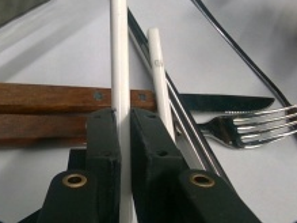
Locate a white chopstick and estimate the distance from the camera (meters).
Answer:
[118,33], 0.105 meters

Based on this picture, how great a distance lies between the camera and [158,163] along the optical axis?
75mm

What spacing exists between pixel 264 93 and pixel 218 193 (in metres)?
0.189

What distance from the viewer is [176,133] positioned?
17.4cm

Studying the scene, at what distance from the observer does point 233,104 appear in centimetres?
21.0

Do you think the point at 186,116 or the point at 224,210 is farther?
the point at 186,116

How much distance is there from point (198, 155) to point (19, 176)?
0.095 m

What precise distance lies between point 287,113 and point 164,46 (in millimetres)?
99

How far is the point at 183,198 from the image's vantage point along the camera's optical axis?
68 millimetres

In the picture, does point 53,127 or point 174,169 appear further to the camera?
point 53,127

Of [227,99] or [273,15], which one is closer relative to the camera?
[227,99]

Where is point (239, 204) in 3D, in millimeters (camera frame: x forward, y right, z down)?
(65, 18, 19)

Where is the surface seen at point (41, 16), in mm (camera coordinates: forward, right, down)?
(184, -70, -62)

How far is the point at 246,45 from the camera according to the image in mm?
268

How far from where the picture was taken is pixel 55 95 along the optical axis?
142mm

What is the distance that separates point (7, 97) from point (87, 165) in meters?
0.078

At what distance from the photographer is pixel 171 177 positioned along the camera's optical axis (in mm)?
76

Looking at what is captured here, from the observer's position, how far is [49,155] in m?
0.136
